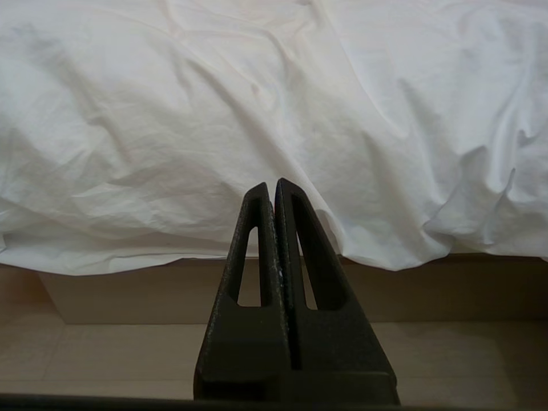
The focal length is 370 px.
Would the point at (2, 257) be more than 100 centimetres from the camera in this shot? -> No.
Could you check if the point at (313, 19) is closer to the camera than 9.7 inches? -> No.
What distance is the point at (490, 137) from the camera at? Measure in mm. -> The camera is 450 millimetres from the point at (490, 137).
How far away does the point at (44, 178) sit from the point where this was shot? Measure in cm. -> I'd estimate 44.0 centimetres.
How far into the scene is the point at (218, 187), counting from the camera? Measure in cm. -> It's about 44.8 centimetres away.
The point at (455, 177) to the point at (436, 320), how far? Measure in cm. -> My estimate is 54.1 centimetres.
